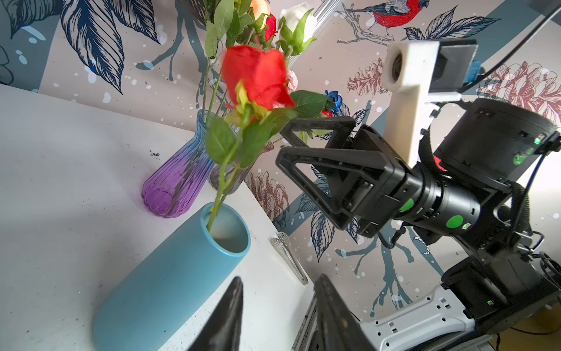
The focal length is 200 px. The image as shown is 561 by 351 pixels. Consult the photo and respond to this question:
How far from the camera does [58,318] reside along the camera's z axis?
23.7 cm

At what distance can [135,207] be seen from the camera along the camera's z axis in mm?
399

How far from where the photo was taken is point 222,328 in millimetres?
63

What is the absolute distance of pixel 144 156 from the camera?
50.4 centimetres

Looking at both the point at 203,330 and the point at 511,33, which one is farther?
the point at 511,33

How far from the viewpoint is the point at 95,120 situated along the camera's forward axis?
465mm

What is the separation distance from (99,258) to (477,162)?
19.01 inches

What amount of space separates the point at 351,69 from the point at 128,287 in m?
0.791

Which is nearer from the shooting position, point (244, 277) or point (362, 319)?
point (244, 277)

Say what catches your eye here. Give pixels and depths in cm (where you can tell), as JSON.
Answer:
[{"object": "blue vase", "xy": [169, 273], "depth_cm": 20.5}, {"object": "red rose", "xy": [258, 79]}]

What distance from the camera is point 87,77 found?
1.505 feet

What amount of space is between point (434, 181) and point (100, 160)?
1.847 ft

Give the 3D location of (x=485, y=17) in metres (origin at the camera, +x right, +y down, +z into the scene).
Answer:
(0.569, -0.397, 0.543)

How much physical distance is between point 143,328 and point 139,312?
2.1cm

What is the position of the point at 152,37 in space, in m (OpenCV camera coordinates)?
(-0.315, -0.310, 0.490)

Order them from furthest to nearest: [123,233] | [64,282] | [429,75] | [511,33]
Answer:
1. [511,33]
2. [123,233]
3. [64,282]
4. [429,75]

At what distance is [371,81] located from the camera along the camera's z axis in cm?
67.1

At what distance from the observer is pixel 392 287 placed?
65.4cm
